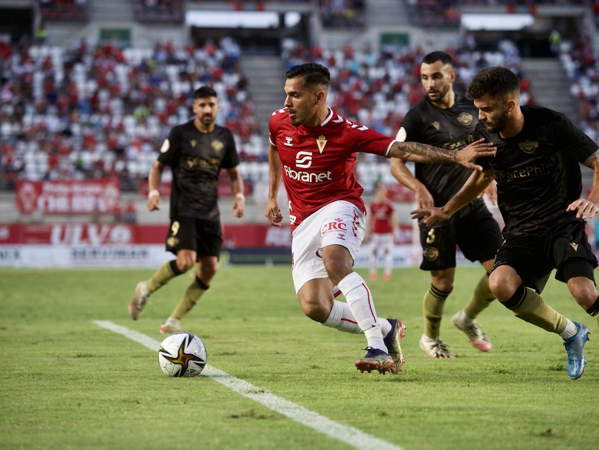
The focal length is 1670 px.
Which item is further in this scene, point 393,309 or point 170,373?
point 393,309

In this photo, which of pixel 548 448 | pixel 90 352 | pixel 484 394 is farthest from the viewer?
pixel 90 352

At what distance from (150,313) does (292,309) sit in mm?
2530

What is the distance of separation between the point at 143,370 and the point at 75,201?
144 ft

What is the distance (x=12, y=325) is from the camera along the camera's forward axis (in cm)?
2103

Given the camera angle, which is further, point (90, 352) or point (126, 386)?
point (90, 352)

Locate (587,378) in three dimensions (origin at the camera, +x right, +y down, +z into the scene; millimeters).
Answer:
(2106, 1119, 12195)

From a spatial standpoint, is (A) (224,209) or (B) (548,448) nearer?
(B) (548,448)

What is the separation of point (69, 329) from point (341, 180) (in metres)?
8.08

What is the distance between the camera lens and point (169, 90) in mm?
72108

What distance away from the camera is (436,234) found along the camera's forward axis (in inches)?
596

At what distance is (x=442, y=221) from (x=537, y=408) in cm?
554

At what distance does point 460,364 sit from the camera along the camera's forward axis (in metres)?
13.9

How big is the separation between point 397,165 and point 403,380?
126 inches

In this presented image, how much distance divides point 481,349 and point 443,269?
39.3 inches

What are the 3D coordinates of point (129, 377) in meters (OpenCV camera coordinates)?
(-1.26, 1.12, 12.39)

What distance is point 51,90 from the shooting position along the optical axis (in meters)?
68.5

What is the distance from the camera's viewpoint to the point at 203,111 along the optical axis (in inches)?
751

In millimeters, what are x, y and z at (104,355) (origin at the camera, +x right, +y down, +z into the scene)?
(-1747, 1170, 14975)

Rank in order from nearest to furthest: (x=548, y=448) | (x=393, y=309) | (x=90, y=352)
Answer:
(x=548, y=448) → (x=90, y=352) → (x=393, y=309)

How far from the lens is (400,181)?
14978mm

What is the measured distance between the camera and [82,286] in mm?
37164

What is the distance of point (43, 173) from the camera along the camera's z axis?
6007 cm
